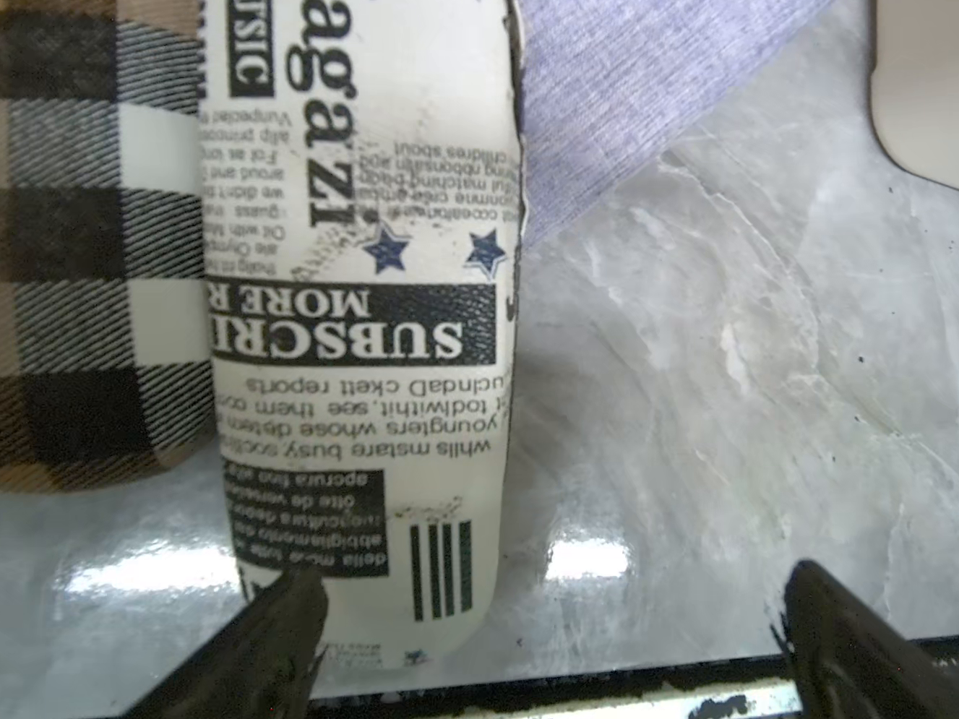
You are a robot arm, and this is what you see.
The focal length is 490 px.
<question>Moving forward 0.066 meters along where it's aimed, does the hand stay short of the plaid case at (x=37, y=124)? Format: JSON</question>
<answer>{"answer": false}</answer>
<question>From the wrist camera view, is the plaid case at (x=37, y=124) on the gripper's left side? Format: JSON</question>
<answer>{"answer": true}</answer>
